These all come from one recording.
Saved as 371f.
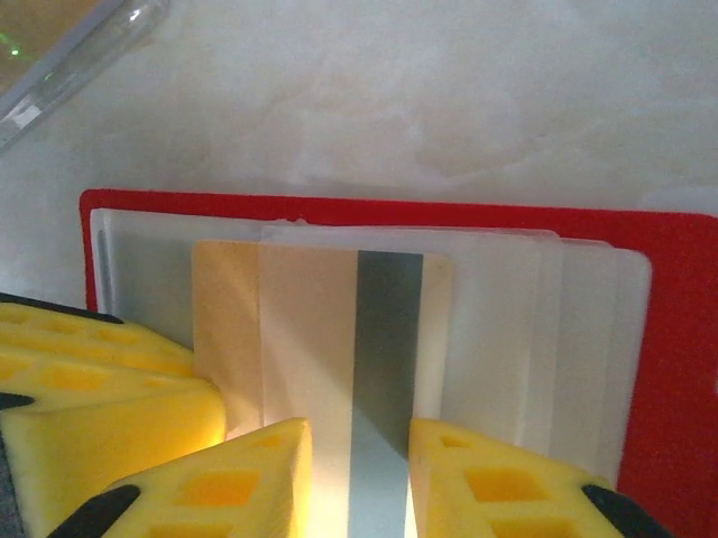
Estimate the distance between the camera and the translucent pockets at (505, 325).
Around 3.2 in
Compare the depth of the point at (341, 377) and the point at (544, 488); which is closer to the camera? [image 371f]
The point at (544, 488)
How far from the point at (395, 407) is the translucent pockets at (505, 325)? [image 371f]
Around 1.1 in
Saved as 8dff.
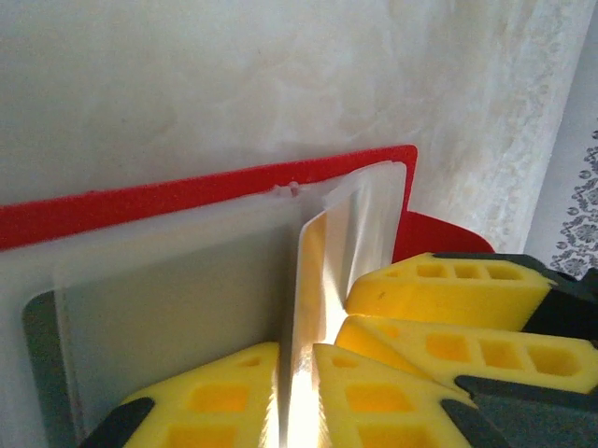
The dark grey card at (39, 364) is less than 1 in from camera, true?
Nope
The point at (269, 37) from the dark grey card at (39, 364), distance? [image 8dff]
Around 3.0 in
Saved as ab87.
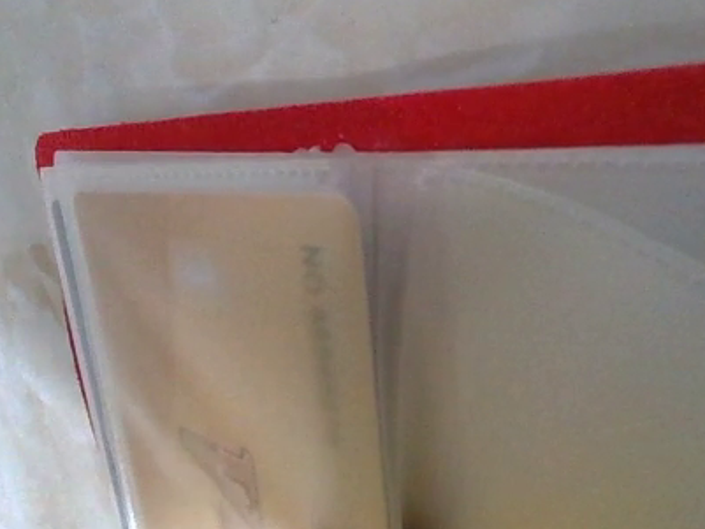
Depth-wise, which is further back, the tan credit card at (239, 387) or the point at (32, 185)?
The point at (32, 185)
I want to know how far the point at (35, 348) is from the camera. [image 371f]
Around 3.7 in
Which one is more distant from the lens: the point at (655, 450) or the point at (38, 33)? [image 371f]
The point at (38, 33)
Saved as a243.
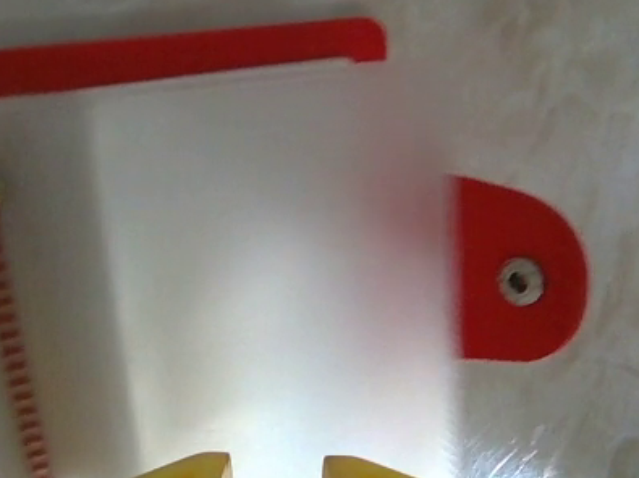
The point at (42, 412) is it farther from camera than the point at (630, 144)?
Nope
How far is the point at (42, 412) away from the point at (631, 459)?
Around 11.5 in
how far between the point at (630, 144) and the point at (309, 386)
Around 6.1 in
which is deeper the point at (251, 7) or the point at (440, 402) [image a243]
The point at (440, 402)
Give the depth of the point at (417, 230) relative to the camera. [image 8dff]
Around 6.4 in
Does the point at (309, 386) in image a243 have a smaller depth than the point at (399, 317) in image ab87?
Nope
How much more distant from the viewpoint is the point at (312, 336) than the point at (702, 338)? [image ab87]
Around 1.0 in
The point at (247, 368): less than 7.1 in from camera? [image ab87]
Yep
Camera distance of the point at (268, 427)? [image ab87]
Around 3.7 in
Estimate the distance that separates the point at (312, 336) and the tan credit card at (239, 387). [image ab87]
Around 0.7 in
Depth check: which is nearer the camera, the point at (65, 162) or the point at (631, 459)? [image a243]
The point at (65, 162)
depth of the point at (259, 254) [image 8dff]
Around 3.4 in
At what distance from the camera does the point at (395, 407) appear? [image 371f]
Around 3.5 in
